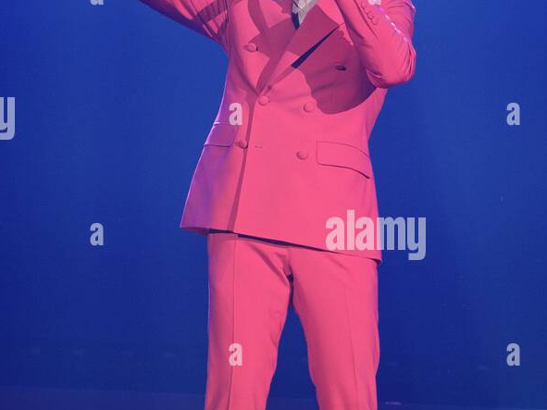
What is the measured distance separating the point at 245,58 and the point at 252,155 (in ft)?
0.97

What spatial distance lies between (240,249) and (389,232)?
3286mm

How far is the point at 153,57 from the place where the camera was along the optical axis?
1117cm

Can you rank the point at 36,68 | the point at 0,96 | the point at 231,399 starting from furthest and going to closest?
the point at 36,68
the point at 0,96
the point at 231,399

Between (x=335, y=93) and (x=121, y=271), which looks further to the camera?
(x=121, y=271)

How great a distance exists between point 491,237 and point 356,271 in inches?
174

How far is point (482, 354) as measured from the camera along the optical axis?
11057 mm

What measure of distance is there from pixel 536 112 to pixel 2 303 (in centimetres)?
241

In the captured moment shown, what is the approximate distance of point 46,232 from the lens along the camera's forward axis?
11.2 meters

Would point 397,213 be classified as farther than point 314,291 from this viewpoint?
Yes

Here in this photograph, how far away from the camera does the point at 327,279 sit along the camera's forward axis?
22.4 ft

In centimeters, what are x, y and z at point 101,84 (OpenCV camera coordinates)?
(-70, -49, 1110)

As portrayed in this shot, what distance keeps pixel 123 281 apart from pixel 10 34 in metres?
1.64

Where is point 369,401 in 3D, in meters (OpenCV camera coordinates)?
(0.24, 0.50, 6.86)

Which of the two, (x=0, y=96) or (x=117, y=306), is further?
(x=117, y=306)

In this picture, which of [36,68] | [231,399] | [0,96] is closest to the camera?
[231,399]

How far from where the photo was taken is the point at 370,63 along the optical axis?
6.65 meters

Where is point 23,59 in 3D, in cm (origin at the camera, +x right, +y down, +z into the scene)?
(-92, -53, 997)

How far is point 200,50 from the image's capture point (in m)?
11.6

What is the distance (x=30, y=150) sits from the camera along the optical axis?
37.2 ft

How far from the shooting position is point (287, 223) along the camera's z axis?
6.78 meters

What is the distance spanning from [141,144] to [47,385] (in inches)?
45.2

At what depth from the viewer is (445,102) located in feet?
35.4
